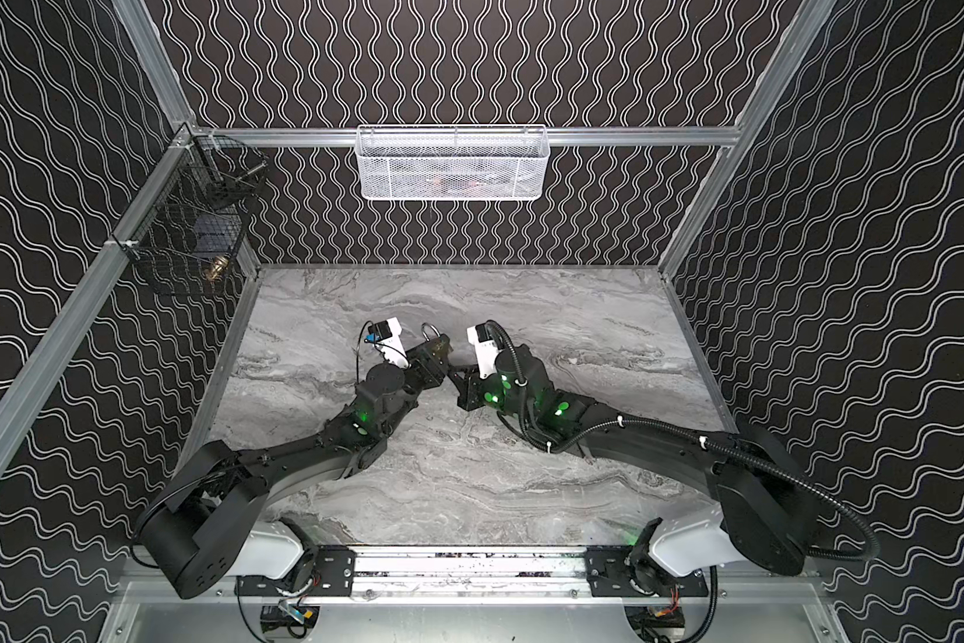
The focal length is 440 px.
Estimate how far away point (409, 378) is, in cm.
73.1
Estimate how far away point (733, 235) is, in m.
0.998
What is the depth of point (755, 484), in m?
0.433
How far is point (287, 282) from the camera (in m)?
1.195
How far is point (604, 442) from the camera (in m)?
0.561
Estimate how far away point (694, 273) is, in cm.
114.5
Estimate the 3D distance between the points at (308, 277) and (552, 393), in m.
0.804
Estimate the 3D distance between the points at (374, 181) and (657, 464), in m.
0.715
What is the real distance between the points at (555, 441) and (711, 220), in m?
0.808
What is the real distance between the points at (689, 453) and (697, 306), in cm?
78.2
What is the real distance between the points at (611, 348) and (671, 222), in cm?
39.3
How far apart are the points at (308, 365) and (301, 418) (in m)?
0.133
